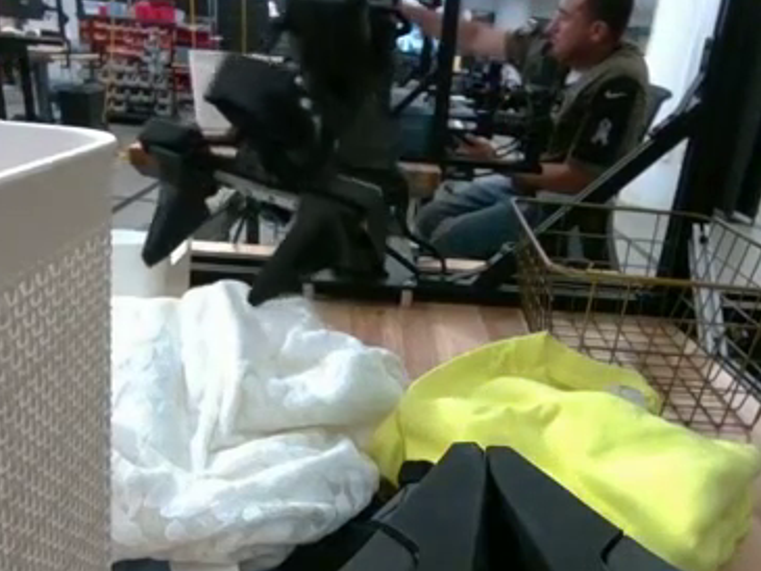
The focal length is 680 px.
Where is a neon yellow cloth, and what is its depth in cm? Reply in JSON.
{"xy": [524, 396], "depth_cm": 42.1}
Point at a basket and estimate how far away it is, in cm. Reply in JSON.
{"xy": [695, 315], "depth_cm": 75.9}
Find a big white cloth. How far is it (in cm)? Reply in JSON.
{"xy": [255, 394], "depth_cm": 38.5}
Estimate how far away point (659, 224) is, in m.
0.803
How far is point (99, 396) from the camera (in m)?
0.217
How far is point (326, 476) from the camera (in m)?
0.356
